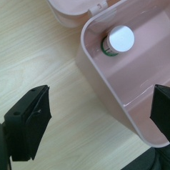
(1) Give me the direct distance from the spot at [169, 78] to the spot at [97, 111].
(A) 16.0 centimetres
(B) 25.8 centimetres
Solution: A
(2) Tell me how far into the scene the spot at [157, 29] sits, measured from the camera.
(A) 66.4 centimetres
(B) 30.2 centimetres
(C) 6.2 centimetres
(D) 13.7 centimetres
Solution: B
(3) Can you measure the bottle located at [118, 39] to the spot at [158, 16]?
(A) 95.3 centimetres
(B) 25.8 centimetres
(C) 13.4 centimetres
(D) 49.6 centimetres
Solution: C
